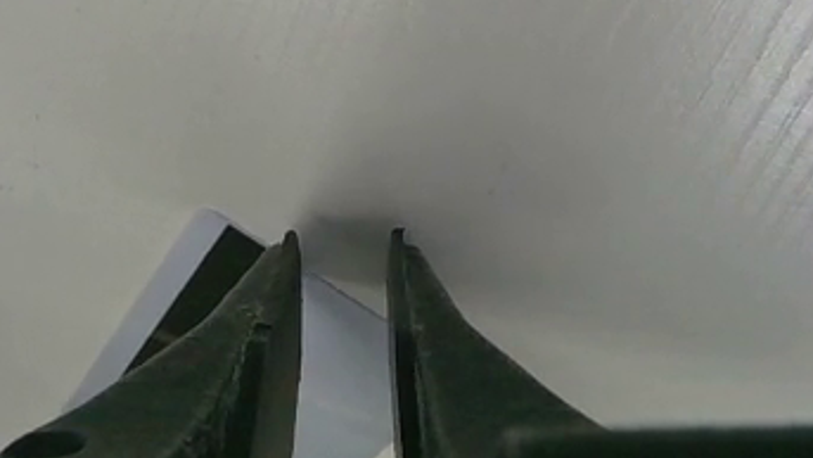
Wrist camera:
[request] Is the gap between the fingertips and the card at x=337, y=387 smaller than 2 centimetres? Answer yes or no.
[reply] No
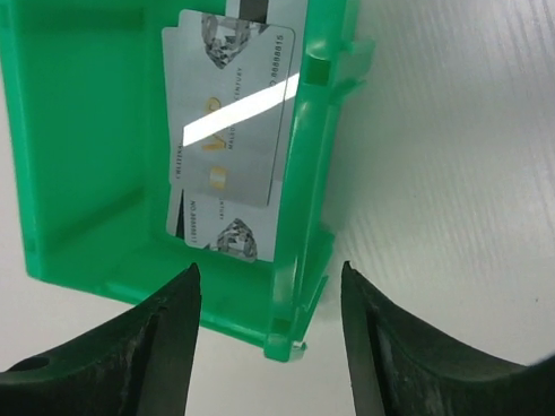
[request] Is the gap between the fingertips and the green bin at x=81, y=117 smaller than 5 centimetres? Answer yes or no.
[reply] No
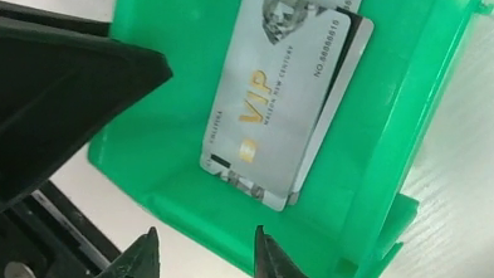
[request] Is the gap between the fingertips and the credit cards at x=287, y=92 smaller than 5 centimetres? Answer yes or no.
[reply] No
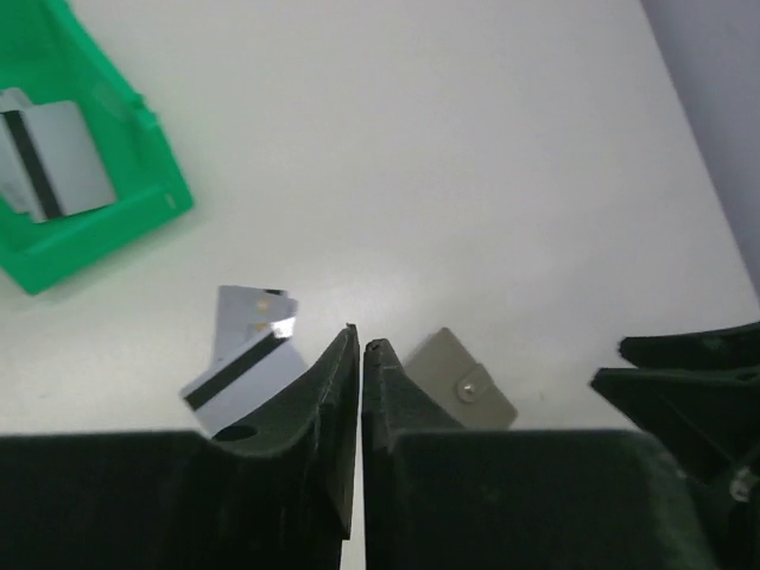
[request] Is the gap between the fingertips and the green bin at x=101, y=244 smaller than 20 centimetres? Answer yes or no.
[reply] No
